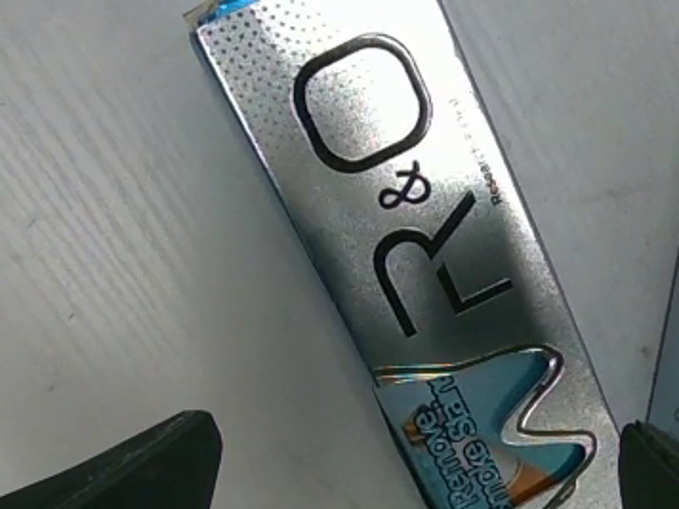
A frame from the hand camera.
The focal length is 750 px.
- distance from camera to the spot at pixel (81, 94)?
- 19.0 cm.
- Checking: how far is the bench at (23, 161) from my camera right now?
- It's roughly 19.2 cm from the lens.
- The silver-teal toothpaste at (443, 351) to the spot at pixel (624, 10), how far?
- That's roughly 10.1 cm.
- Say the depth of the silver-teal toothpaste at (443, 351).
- 16.3 cm, roughly.
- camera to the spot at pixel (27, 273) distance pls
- Close to 19.7 cm.
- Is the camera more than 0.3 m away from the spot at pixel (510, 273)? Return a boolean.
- false
